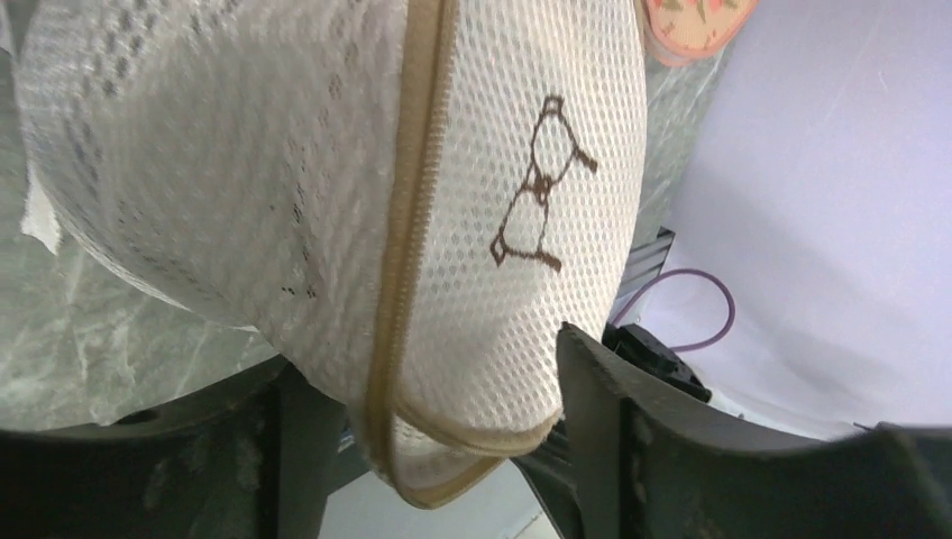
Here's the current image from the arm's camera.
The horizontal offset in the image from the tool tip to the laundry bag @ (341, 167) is 0.018 metres to the left.
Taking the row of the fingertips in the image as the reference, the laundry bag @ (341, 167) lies above it.
